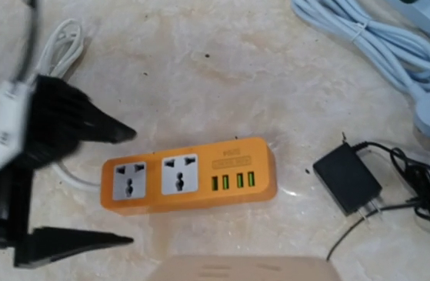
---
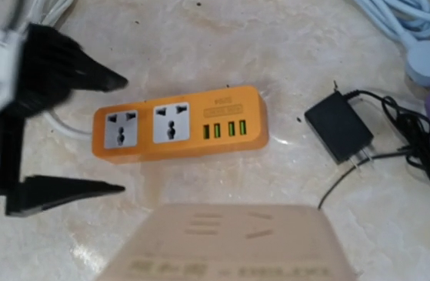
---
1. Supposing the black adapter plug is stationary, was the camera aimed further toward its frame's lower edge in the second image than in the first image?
yes
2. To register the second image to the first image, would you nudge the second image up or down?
down
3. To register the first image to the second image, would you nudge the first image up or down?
up
